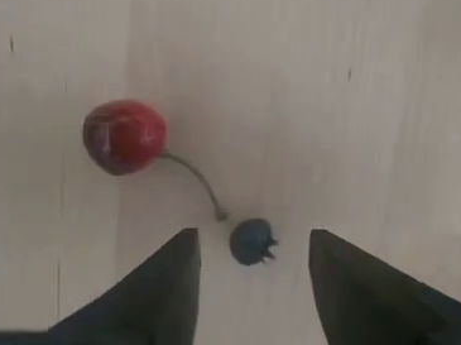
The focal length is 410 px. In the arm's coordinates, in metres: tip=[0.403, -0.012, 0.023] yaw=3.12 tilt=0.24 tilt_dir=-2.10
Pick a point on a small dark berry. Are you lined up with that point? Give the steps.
Small dark berry: at (250, 239)
Going straight down, the gripper lands at: (228, 227)
Gap right in the picture: about 0.007 m
Gap up in the picture: about -0.004 m
Picture right, in the arm's axes = (cos(yaw), sin(yaw)) = (cos(3.12), sin(3.12)) = (-1.000, 0.022)
Picture up, in the arm's axes = (-sin(yaw), cos(yaw)) = (-0.022, -1.000)
Move = gap right * picture right + gap up * picture up = 0.007 * (-1.000, 0.022) + (-0.004) * (-0.022, -1.000) = (-0.007, 0.004) m
Goal = tip + move = (0.403, -0.012) + (-0.007, 0.004) = (0.396, -0.008) m
Length of the move = sqrt((-0.007)^2 + 0.004^2) = 0.008 m
Lined up (within 0.02 m)? 0.008 < 0.02, so yes
